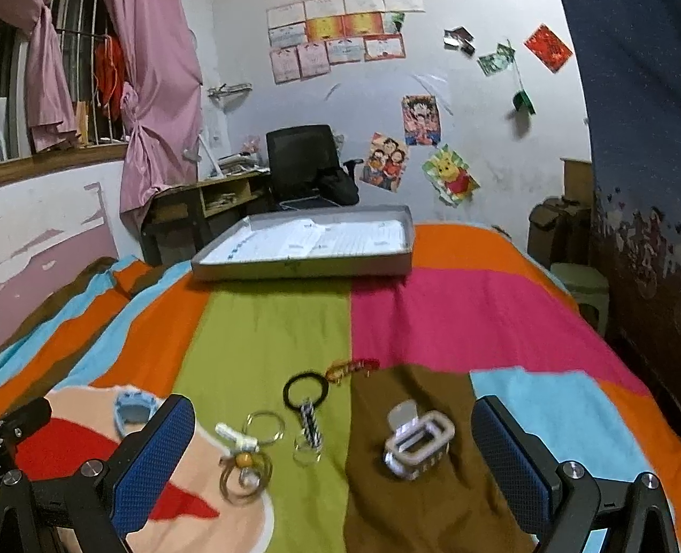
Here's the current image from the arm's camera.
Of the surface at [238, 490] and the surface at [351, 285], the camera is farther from the surface at [351, 285].
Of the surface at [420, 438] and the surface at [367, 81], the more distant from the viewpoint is the surface at [367, 81].
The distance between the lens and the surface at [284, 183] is 1.99 meters.
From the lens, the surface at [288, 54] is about 2.02 meters away.
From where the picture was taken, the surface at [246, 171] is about 1.91 meters away.
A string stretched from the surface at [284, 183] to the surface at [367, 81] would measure 0.97 meters.
